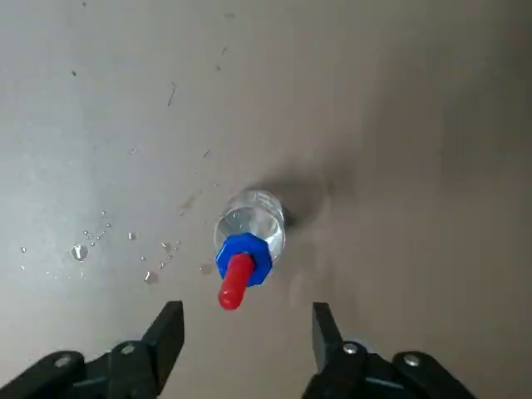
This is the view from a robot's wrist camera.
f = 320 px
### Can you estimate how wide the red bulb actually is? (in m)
Approximately 0.013m.

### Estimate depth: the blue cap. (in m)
Approximately 0.202m.

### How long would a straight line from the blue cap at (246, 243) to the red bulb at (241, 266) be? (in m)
Approximately 0.017m.

